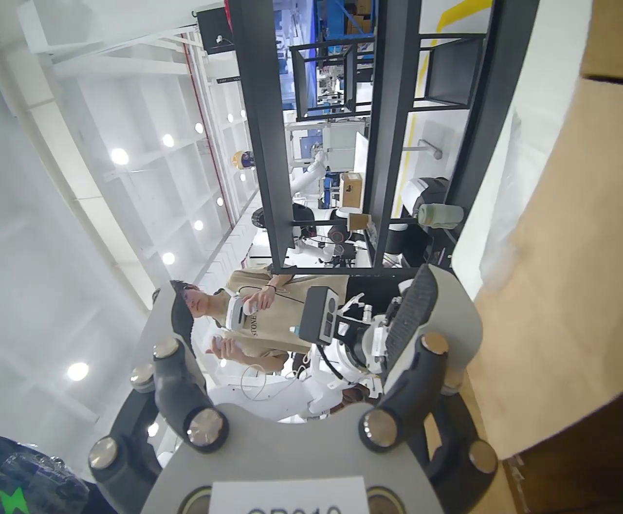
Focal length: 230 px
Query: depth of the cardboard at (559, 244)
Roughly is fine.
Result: It's about 12 centimetres away.
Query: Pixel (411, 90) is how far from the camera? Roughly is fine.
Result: Its depth is about 43 centimetres.
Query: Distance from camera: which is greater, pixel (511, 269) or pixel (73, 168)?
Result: The more distant is pixel (73, 168).
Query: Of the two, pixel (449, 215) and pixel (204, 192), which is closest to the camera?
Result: Pixel (449, 215) is the nearer one.
